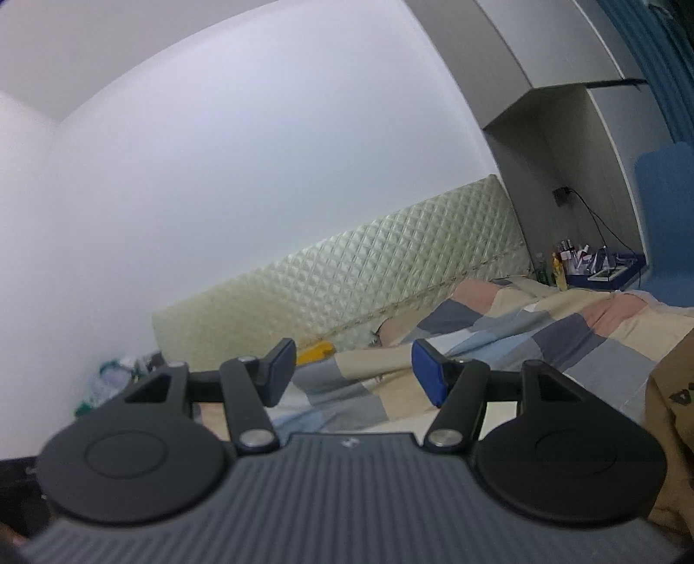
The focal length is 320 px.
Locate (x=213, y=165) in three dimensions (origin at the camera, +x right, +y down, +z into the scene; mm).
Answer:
(-704, -520, 1446)

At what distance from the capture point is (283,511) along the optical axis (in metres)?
0.038

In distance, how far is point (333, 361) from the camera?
935 millimetres

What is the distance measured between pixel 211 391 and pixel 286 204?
4.778ft

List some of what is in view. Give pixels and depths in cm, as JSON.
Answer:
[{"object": "quilted headboard", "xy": [369, 282], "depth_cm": 136.0}]

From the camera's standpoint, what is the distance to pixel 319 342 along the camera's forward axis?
1.326 metres

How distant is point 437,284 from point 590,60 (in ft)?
4.613

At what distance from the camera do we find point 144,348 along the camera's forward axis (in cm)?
144.4

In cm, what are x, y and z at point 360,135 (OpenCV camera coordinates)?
(3.4, -65.8, 148.9)

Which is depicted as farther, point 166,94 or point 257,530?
point 166,94

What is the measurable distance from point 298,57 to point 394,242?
44.97 inches

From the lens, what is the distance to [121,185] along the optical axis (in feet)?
4.628

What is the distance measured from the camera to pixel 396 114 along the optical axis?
4.922 feet

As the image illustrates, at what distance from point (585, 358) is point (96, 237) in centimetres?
222.4

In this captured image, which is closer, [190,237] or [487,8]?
[487,8]

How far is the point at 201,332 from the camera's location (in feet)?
4.397

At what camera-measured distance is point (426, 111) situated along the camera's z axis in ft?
4.958
